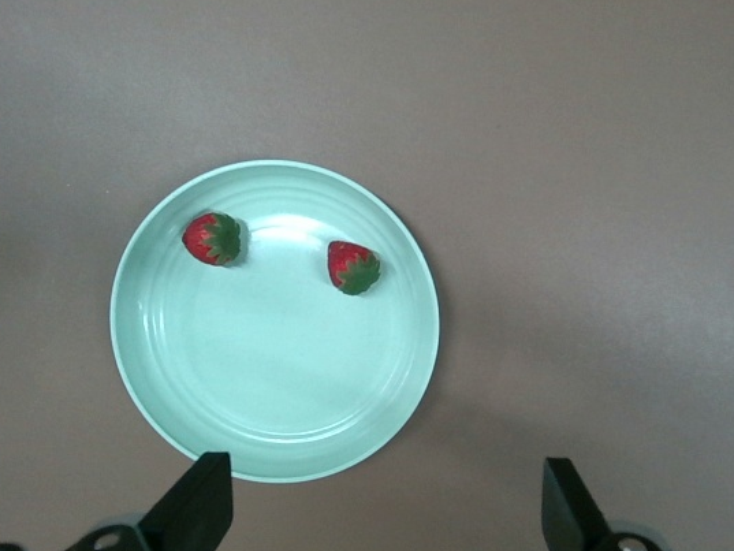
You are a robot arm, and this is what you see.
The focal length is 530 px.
The gap between the jaw tips and the plate at (274, 369) is about 0.20 m.
